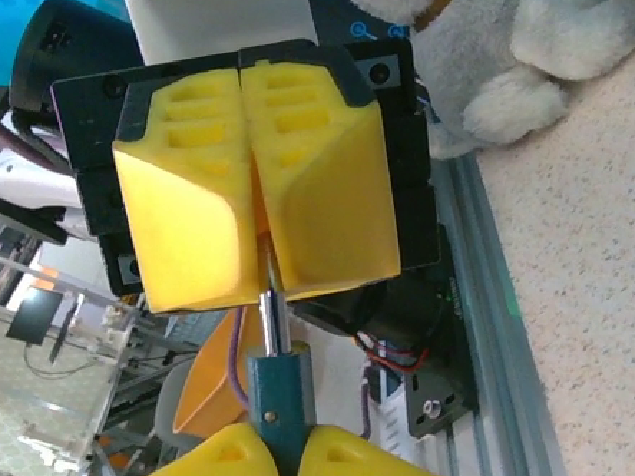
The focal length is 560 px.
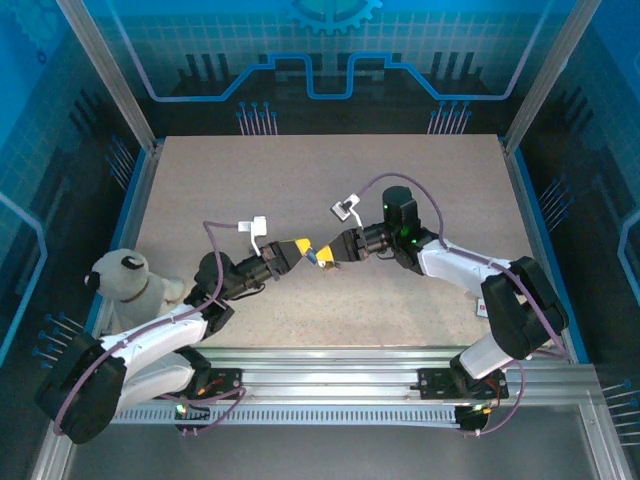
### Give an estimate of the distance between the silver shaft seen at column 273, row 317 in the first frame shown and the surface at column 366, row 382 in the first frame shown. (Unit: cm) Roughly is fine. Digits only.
48

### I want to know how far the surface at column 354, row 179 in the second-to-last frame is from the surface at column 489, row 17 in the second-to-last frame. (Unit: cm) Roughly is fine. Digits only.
38

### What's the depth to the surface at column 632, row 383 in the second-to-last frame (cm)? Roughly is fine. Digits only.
30

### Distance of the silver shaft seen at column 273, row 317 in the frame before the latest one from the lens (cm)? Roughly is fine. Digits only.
9

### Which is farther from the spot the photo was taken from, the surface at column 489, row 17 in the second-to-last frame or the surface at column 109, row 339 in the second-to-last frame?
surface at column 109, row 339 in the second-to-last frame

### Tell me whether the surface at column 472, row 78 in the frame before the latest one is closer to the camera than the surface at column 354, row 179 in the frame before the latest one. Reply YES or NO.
NO

